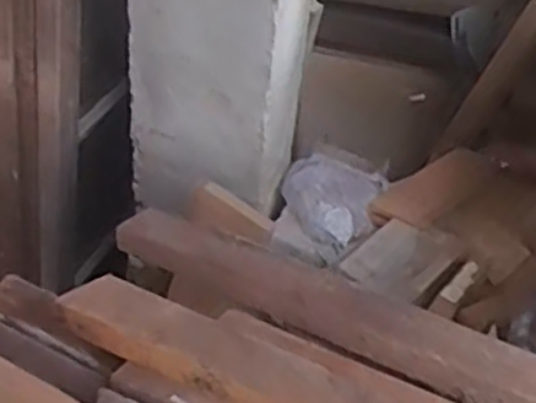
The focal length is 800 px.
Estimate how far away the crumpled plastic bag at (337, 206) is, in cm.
117.5
